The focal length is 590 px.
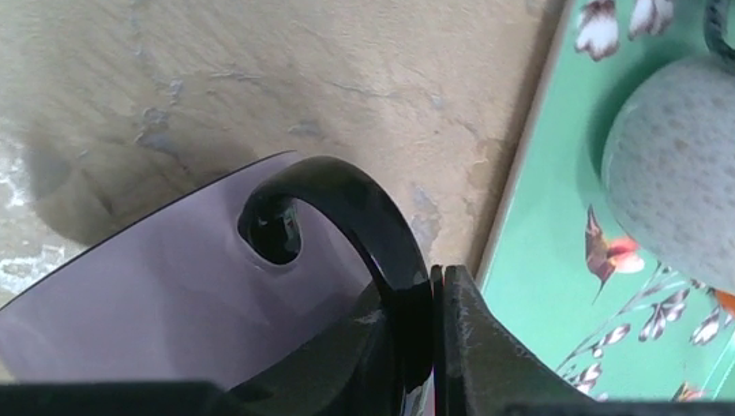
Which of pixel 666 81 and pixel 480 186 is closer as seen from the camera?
pixel 666 81

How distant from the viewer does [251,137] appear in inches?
8.17

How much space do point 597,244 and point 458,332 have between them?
0.223 metres

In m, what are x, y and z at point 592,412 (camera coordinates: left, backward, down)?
(-0.013, -0.032, 0.012)

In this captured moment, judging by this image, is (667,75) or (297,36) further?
(667,75)

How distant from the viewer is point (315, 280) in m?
0.142

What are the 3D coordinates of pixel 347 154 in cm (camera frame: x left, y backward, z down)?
(0.7, -22.4, -2.0)

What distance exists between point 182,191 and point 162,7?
61 mm

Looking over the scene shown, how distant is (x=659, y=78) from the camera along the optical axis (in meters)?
0.226

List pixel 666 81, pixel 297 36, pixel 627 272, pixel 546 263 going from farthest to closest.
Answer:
pixel 627 272 > pixel 546 263 > pixel 666 81 > pixel 297 36

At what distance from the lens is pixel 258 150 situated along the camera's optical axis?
21.1 cm

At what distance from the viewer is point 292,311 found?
0.458 feet

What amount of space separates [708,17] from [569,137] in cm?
7.5

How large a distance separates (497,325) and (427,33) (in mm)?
136

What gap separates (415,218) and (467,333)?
0.152 meters

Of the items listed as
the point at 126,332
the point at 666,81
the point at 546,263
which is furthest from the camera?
the point at 546,263

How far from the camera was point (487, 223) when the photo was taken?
26.6 centimetres

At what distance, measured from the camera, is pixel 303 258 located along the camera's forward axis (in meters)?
0.143

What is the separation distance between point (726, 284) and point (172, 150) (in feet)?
0.674

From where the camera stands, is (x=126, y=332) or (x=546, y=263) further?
(x=546, y=263)

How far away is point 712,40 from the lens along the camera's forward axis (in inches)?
8.09

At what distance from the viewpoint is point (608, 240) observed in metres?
0.299

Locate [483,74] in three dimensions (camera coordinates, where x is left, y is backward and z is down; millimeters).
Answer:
(-46, -226, -53)
